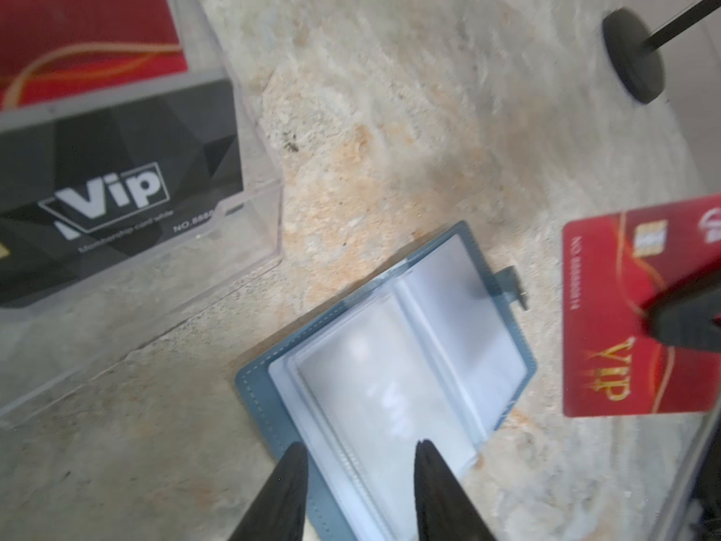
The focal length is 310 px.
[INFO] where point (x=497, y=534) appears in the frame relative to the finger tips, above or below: below
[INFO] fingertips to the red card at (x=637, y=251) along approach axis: 3.9 cm
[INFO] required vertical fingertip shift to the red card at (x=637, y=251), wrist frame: up 4.6 cm
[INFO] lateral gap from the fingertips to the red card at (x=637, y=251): right 9.8 cm
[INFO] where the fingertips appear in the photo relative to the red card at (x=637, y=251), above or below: below
